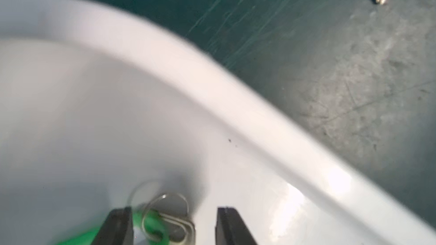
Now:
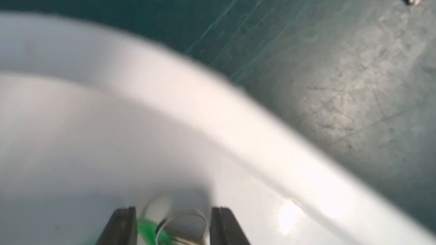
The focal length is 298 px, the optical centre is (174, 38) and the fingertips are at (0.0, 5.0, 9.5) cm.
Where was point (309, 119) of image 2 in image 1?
[287, 108]
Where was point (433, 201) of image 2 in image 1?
[402, 185]
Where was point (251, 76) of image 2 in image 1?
[235, 67]
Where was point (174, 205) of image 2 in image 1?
[164, 187]
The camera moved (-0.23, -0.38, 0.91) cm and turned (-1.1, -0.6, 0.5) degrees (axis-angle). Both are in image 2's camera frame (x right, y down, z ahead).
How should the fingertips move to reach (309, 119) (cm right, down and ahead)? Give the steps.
Same point in image 1: (287, 108)
Lens distortion: small
Corrected for the turn = (287, 108) rotated by (1.1, 0.6, -0.5) degrees = (291, 101)
Parallax in x = 291 - 309 = -18 px
Pixels from centre = 291 - 174 = 117 px
Depth = (focal length * move right - pixels from centre * move ahead) / parallax = (298 * (-0.23) - 117 * 0.91) / (-18) = (-68.54 - 106.47) / (-18) = -175.01 / (-18) = 9.7 cm
Right of the camera ≈ 4.4 cm
Down from the camera ≈ 2.4 cm
From the fingertips = (right, down, depth) - fingertips = (4.4, 2.4, 9.7) - (0.0, 5.0, 9.5) = (4.4, -2.6, 0.2) cm
Between the fingers? no
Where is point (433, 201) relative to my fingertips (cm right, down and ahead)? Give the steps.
Same point in image 1: (402, 185)
Lens distortion: small
Corrected for the turn = (402, 185) rotated by (1.1, 0.6, -0.5) degrees = (406, 177)
Parallax in x = 406 - 433 = -27 px
Pixels from centre = 406 - 174 = 232 px
Depth = (focal length * move right - pixels from centre * move ahead) / parallax = (298 * (-0.23) - 232 * 0.91) / (-27) = (-68.54 - 211.12) / (-27) = -279.66 / (-27) = 10.4 cm
Right of the camera ≈ 9.1 cm
Down from the camera ≈ 5.3 cm
From the fingertips = (right, down, depth) - fingertips = (9.1, 5.3, 10.4) - (0.0, 5.0, 9.5) = (9.1, 0.3, 0.9) cm
Between the fingers? no
